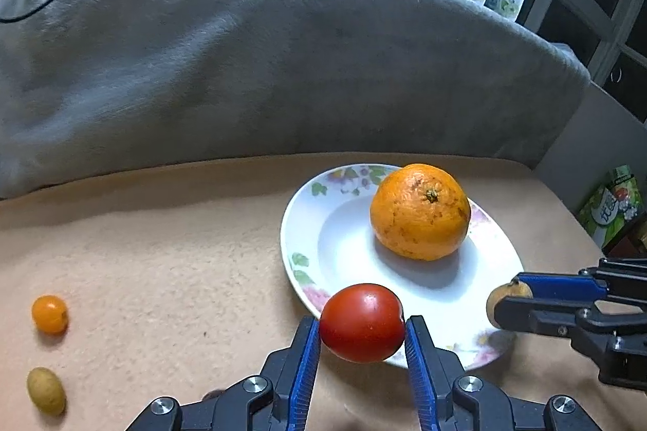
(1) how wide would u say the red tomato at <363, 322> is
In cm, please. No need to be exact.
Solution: Around 3 cm
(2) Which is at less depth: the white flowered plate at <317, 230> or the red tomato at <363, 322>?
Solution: The red tomato
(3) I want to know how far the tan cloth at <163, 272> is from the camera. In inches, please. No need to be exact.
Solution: Around 7 in
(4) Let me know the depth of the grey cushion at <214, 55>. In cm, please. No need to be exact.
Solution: Around 16 cm
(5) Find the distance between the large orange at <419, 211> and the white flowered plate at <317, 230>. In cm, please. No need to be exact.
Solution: Around 7 cm
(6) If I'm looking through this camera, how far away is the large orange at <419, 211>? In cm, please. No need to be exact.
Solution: Around 20 cm
